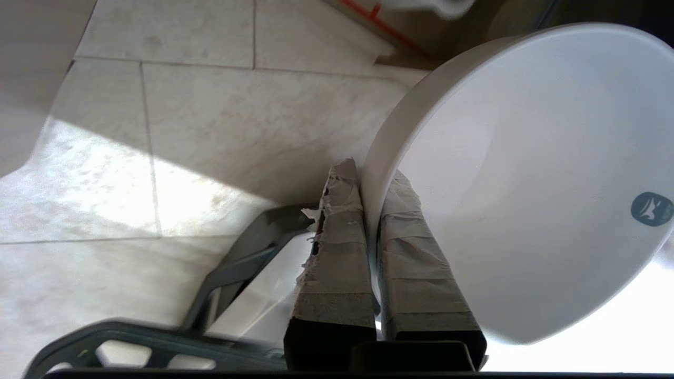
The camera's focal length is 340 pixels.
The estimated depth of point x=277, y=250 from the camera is 19.3 in.
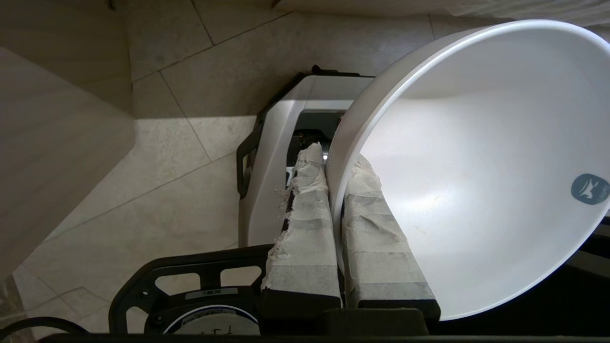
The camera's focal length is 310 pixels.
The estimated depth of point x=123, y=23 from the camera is 32.0 in.
